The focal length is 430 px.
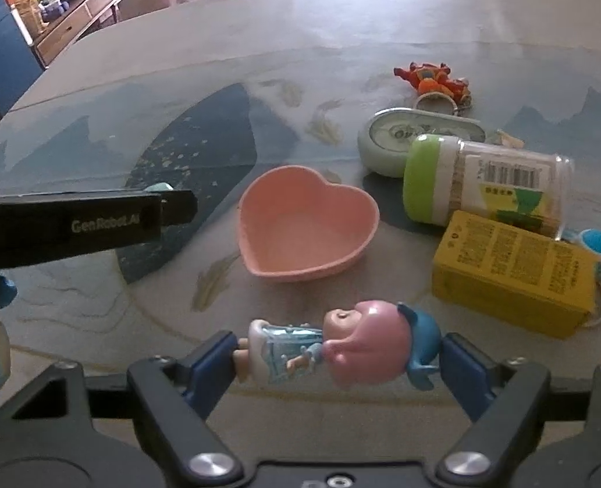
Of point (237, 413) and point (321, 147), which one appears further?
point (321, 147)

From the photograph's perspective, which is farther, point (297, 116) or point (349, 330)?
point (297, 116)

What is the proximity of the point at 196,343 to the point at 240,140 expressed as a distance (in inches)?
5.76

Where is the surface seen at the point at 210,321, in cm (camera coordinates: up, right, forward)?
(-3.9, -4.5, 21.3)

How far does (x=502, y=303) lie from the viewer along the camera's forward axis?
0.549 feet

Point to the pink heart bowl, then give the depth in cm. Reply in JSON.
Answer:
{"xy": [307, 225], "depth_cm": 21.4}

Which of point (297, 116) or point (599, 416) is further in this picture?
point (297, 116)

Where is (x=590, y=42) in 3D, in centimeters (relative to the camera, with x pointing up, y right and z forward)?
(17.9, 25.1, 29.0)

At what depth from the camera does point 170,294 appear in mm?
228

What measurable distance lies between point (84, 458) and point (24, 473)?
0.010 metres

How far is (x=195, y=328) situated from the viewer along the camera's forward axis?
213 mm

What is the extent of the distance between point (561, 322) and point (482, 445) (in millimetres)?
124

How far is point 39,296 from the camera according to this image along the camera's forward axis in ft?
0.822

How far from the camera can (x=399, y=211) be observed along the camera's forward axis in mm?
227

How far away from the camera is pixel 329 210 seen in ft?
0.705

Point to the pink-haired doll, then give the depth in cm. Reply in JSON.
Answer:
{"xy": [345, 351], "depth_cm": 12.3}

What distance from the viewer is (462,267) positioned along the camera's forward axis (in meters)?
0.168

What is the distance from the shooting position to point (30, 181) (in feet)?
1.096

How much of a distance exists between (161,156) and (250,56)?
13.1 cm
